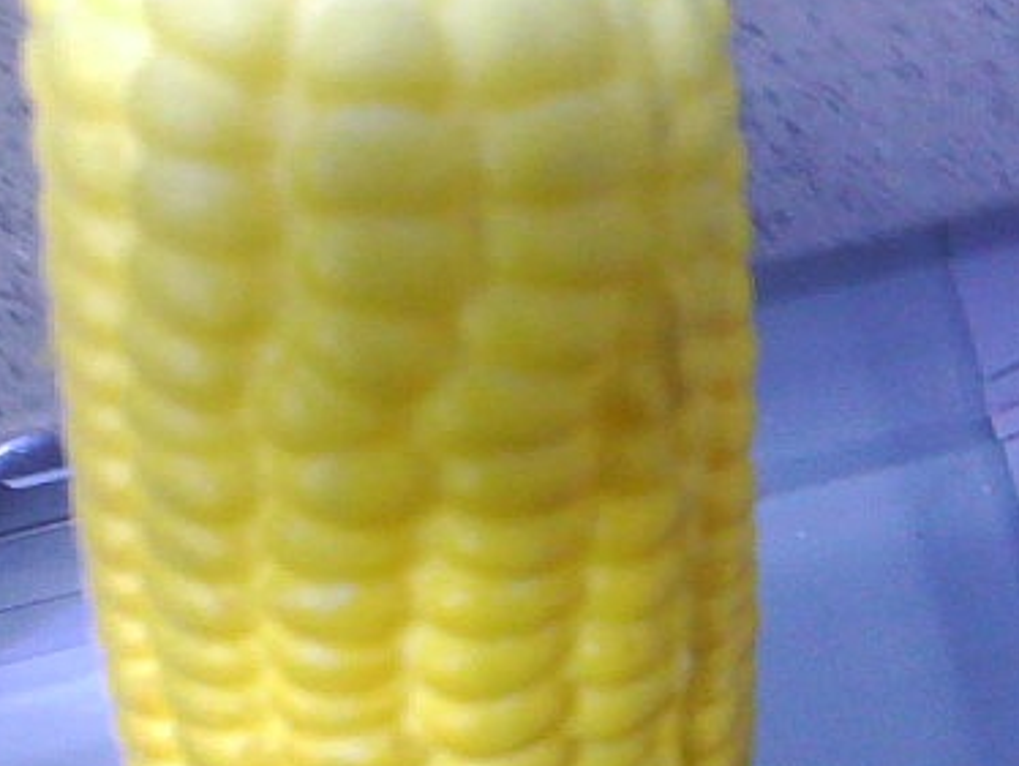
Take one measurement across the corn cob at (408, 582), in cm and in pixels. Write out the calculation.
True size ≈ 4.4 cm
Opposite edges: (90, 587), (755, 578)
Apparent size = √((755 − 90)² + (587 − 578)²) = 665 px
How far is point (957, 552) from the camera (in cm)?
114.0
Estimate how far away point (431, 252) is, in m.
0.07
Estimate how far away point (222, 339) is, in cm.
7.3
